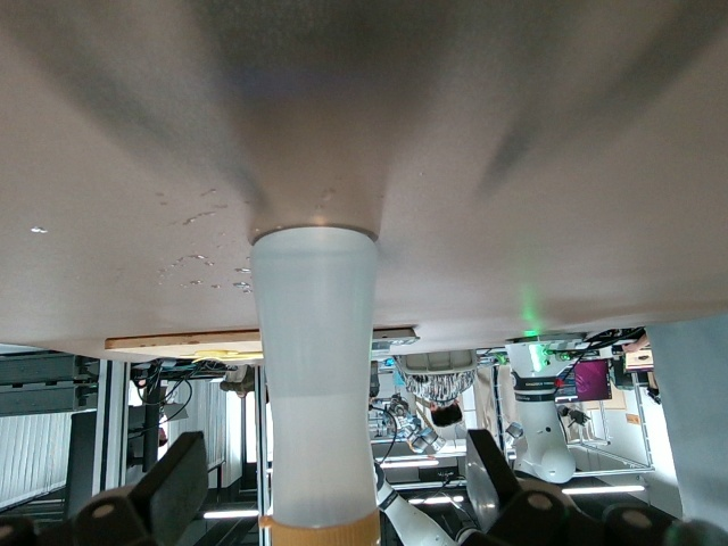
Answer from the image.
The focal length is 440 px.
Please report the distance between the lens and the point at (273, 52). Measure in millimeters. Roughly is fine.
102 millimeters

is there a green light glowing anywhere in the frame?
Yes, there's a green glow on the right side.

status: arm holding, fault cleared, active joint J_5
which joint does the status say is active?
J_5

Compute the depth of the point at (377, 243) in camera coordinates. Measure in millimeters. Roughly is fine.
259 millimeters

Please tell me the depth of the bottle at (314, 375) as seen from the camera. Measure in millimeters. Roughly is fine.
220 millimeters

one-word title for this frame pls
Upside-down

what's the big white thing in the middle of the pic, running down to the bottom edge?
It's a translucent white bottle-like container with an orange-tan band at its end, shown upside down.

